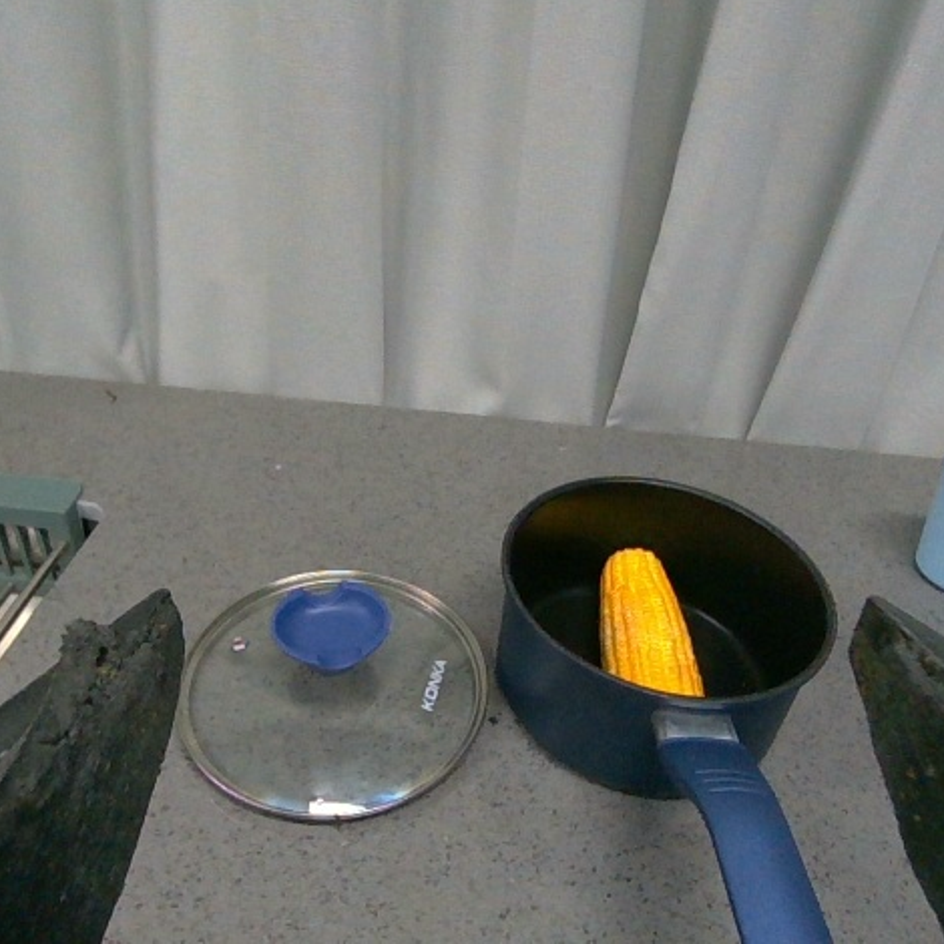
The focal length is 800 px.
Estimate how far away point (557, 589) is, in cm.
51.1
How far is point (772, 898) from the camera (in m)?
0.268
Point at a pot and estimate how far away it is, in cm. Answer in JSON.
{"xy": [756, 603], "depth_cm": 47.2}
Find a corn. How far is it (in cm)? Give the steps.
Location: (645, 641)
Edges: (602, 638), (683, 617)
Apparent size = sqrt((683 - 602)^2 + (638 - 617)^2) = 84 px
Physical size ≈ 4.6 cm
Distance = focal length * physical size / apparent size = 800 * 4.6 / 84 = 43.8 cm
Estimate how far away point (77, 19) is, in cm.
57.9
